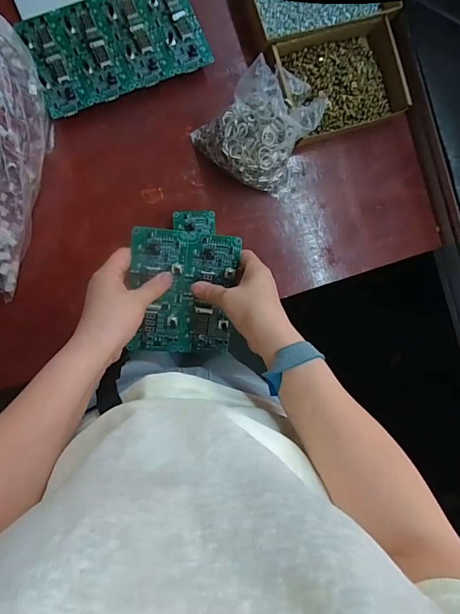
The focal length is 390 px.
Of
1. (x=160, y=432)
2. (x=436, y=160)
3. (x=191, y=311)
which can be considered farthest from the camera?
(x=436, y=160)

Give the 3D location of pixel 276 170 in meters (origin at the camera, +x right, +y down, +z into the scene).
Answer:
(0.063, -0.185, 0.529)

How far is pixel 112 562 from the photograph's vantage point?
164 mm

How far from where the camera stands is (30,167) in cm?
48.5

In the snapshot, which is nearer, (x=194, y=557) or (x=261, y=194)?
(x=194, y=557)

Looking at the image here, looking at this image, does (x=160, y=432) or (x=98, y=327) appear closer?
(x=160, y=432)

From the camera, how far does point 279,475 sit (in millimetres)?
224

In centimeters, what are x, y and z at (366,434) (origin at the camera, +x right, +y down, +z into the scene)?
(11.5, 10.7, 32.8)

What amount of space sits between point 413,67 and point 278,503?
619mm

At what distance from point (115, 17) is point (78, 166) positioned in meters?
0.200

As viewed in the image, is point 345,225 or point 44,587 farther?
point 345,225

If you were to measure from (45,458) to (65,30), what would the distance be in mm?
531

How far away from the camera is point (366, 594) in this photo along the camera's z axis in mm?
161

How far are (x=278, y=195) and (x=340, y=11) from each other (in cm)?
28.0

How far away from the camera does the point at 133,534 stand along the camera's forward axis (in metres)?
0.177

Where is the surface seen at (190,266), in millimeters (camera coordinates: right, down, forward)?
(-43, -44, 424)

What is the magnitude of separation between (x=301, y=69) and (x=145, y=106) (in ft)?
0.748

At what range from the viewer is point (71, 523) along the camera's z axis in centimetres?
17.3

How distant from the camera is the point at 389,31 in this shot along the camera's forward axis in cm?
55.9

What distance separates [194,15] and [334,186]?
0.304 m

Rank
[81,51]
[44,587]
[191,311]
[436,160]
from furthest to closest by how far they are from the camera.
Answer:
[436,160]
[81,51]
[191,311]
[44,587]

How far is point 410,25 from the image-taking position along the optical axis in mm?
555

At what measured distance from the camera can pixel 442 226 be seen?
60.0 centimetres
